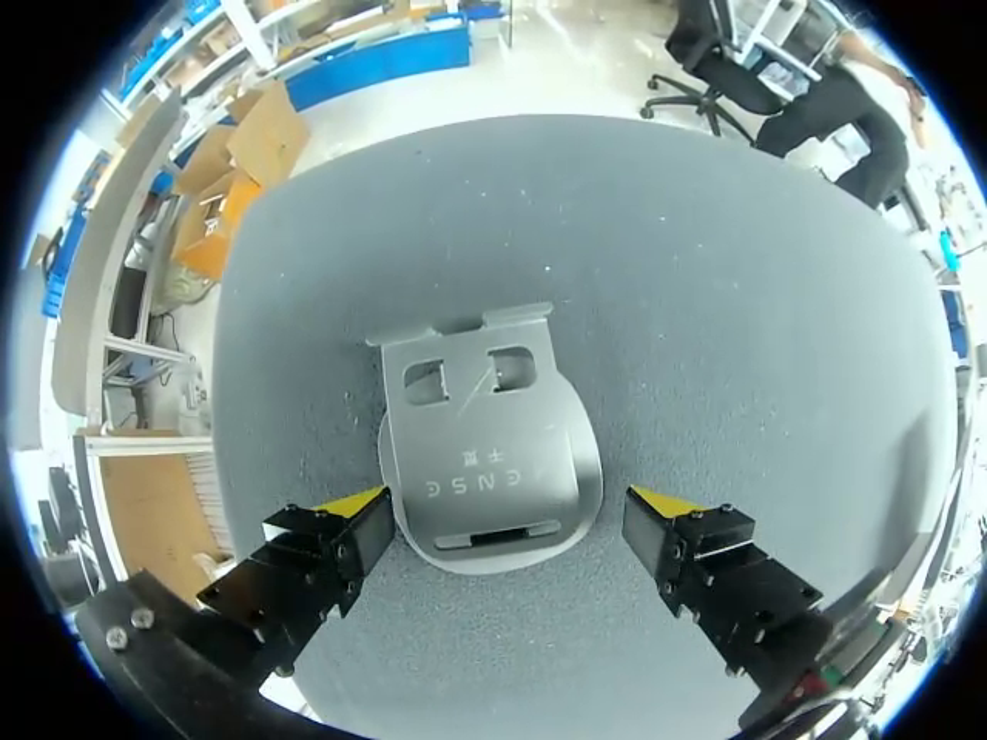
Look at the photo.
How wide must the gripper open to fit around the metal phone stand?
8.6 centimetres
Estimate how far from the lens the metal phone stand is.
10.5 centimetres
